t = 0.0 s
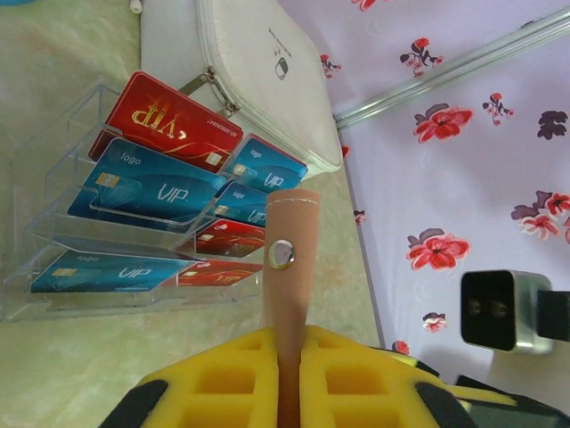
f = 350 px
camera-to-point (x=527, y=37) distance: 67.2 cm
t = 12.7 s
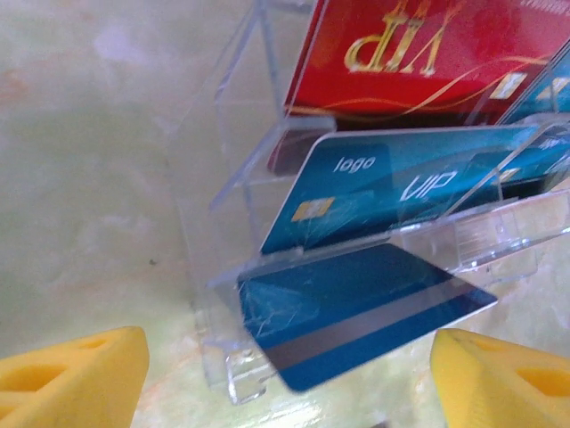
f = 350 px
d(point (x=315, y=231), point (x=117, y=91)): 10.1 cm
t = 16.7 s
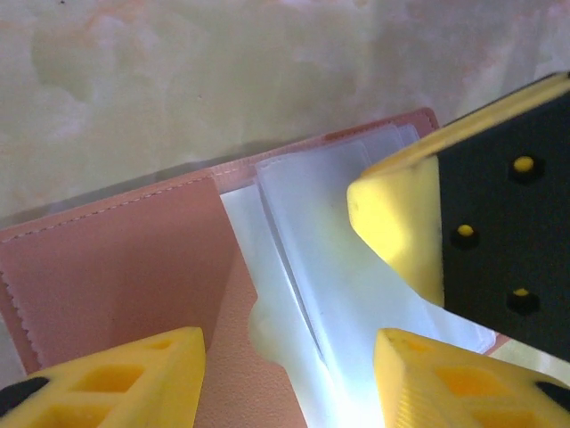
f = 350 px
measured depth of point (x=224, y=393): 10.4 cm
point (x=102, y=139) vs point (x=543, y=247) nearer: point (x=543, y=247)
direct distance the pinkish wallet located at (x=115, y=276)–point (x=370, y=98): 11.2 cm
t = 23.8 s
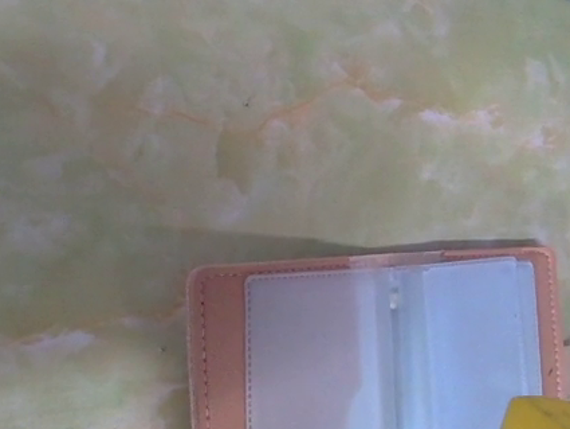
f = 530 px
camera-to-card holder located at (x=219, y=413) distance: 15.8 cm
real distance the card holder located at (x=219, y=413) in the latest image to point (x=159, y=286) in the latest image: 4.3 cm
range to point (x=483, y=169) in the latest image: 21.4 cm
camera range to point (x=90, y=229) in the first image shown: 20.5 cm
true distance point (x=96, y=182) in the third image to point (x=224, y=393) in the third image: 7.1 cm
